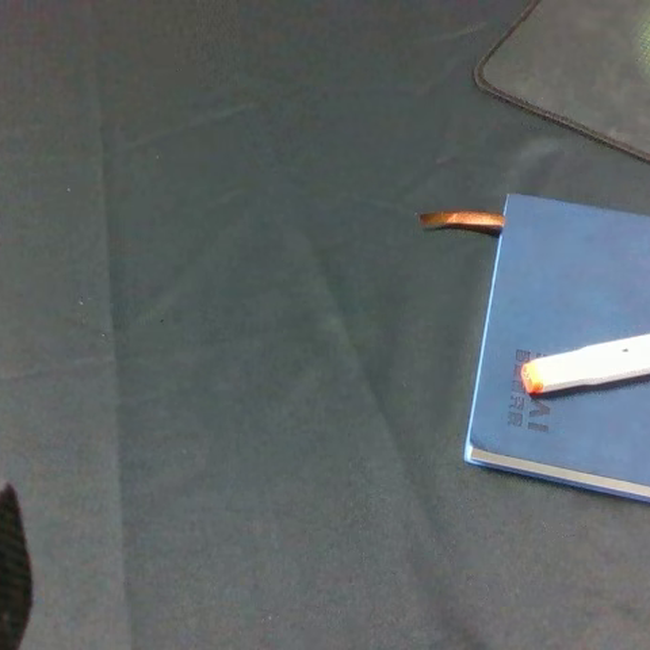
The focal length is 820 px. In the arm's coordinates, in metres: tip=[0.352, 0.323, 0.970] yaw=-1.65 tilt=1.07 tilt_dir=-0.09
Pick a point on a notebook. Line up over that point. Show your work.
Notebook: at (624, 420)
Spot straight below the gripper: below the picture
Gap right in the picture ≈ 0.131 m
Gap up in the picture ≈ 0.142 m
Picture right, in the arm's axes = (cos(yaw), sin(yaw)) = (cos(-1.65), sin(-1.65)) = (-0.079, -0.997)
Picture up, in the arm's axes = (-sin(yaw), cos(yaw)) = (0.997, -0.079)
Move = gap right × picture right + gap up × picture up = 0.131 × (-0.079, -0.997) + 0.142 × (0.997, -0.079) = (0.131, -0.142) m
New position = tip + move = (0.352, 0.323) + (0.131, -0.142) = (0.483, 0.181) m
Length of the move = √(0.131² + (-0.142)²) = 0.193 m
Lined up before moving (within 0.02 m)? 0.193 ≥ 0.02, so no
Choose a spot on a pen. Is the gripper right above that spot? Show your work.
Pen: at (643, 355)
Spot straight below the gripper: below the picture
Gap right in the picture ≈ 0.140 m
Gap up in the picture ≈ 0.167 m
Picture right, in the arm's axes = (cos(yaw), sin(yaw)) = (cos(-1.65), sin(-1.65)) = (-0.079, -0.997)
Picture up, in the arm's axes = (-sin(yaw), cos(yaw)) = (0.997, -0.079)
Move = gap right × picture right + gap up × picture up = 0.140 × (-0.079, -0.997) + 0.167 × (0.997, -0.079) = (0.155, -0.153) m
New position = tip + move = (0.352, 0.323) + (0.155, -0.153) = (0.507, 0.170) m
Length of the move = √(0.155² + (-0.153)²) = 0.218 m
Lined up (within 0.02 m)? 0.218 ≥ 0.02, so no
